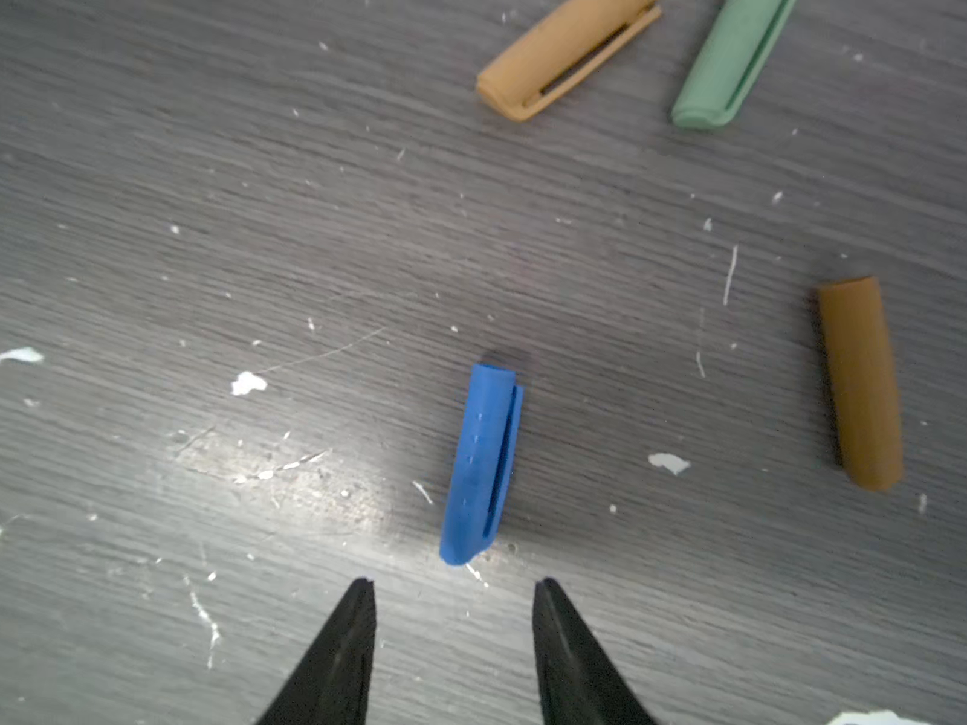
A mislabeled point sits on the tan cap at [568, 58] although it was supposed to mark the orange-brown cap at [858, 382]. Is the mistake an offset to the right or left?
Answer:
left
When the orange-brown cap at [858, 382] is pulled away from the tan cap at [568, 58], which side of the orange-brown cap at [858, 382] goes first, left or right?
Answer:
right
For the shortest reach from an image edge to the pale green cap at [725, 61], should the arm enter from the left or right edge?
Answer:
right
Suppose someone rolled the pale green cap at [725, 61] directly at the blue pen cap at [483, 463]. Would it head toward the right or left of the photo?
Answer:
left
